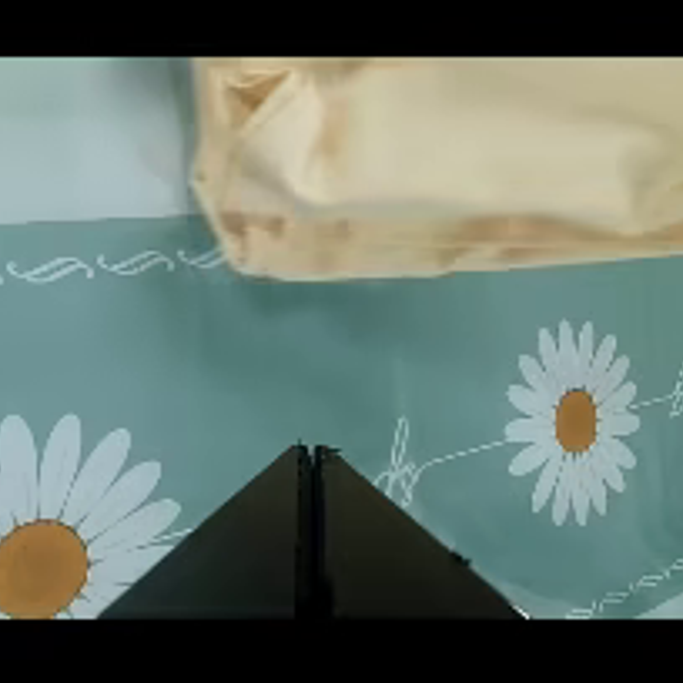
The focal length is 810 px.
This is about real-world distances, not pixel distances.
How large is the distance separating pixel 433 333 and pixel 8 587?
0.747ft

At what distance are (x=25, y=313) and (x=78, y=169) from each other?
0.060 meters

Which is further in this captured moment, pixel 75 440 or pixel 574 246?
pixel 574 246

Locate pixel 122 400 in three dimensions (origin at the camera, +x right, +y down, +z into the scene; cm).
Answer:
(-8.7, 2.3, 31.7)

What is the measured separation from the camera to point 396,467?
395 millimetres

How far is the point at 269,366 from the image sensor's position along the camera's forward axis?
1.169 ft

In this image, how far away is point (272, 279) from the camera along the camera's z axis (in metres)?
0.358

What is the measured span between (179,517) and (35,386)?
3.14 inches

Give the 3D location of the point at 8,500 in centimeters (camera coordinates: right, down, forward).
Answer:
(-12.2, 5.8, 29.2)

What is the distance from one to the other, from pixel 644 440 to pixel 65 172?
1.240 feet

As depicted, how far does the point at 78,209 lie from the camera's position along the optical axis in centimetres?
31.1

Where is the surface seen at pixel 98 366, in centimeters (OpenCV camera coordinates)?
(-9.5, 1.0, 31.3)

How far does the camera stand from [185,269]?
33.5 centimetres

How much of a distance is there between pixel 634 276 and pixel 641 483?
0.425ft

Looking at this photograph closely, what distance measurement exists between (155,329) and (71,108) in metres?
0.092

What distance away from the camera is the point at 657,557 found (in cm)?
51.2

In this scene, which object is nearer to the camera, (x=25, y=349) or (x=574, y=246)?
(x=25, y=349)

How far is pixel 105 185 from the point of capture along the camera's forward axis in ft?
1.040

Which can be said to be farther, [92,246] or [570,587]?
[570,587]

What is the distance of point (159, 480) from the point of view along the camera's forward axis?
0.325 m

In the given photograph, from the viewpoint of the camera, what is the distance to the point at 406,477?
1.306ft
